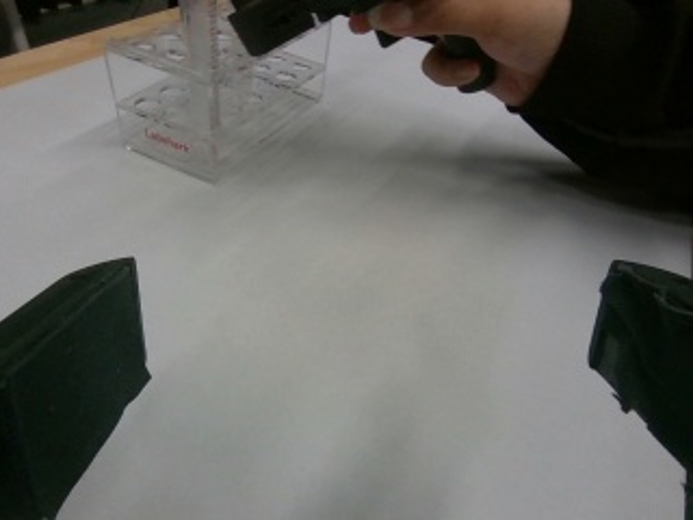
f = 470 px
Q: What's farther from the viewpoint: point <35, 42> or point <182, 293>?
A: point <35, 42>
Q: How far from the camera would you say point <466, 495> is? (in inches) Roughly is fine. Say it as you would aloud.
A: seven inches
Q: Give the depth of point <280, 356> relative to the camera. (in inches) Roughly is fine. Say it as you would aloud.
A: nine inches
